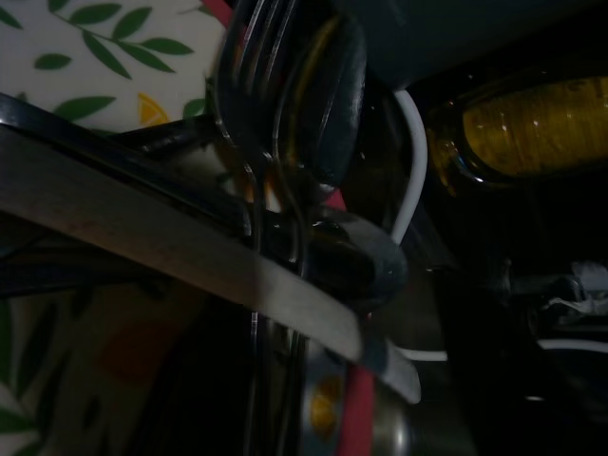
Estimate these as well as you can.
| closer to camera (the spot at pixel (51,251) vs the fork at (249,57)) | The spot at pixel (51,251) |
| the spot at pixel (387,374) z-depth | 88 millimeters |
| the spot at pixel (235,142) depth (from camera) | 104 millimeters |
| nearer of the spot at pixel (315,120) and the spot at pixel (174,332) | The spot at pixel (174,332) |
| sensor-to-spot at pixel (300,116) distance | 115 millimeters |
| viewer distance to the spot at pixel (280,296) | 71 millimeters |
